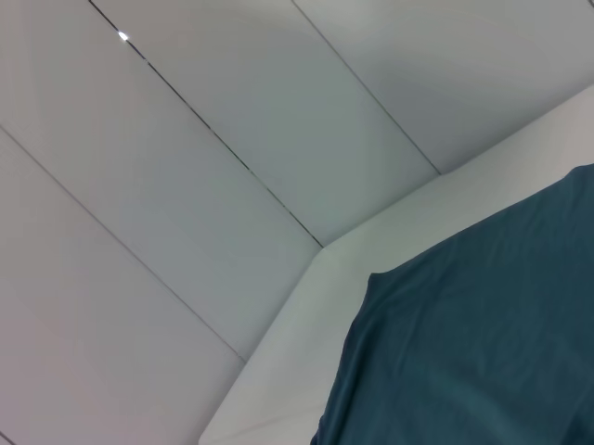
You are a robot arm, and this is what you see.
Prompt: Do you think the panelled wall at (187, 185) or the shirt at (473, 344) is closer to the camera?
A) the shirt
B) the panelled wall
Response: A

